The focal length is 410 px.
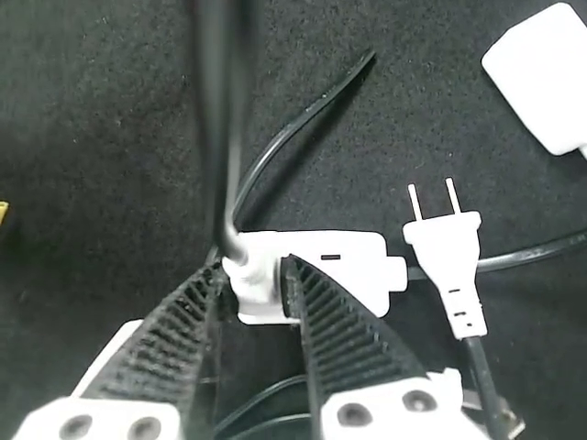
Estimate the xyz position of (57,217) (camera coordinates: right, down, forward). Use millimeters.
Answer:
(-83, -1, 141)

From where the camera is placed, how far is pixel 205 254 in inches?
5.53

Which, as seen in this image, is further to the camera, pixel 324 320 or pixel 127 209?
pixel 127 209

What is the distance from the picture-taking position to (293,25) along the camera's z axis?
0.159m

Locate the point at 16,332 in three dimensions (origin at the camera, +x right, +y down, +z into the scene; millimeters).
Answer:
(-94, 37, 136)

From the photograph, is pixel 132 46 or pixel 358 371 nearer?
pixel 358 371

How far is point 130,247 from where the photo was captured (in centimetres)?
14.1

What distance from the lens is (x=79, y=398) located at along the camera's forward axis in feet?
0.250

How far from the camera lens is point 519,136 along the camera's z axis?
0.493 ft

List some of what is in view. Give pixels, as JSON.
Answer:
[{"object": "held socket", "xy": [358, 261]}, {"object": "two-prong plug", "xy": [445, 248]}]

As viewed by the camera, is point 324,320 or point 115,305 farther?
point 115,305

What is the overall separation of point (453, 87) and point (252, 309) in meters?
0.108

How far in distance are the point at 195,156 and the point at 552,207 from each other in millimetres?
127

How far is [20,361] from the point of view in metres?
0.134

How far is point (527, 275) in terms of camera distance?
14.1 cm

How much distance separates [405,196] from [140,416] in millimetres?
107

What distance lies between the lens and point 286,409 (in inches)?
5.17

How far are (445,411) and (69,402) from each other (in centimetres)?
6.8
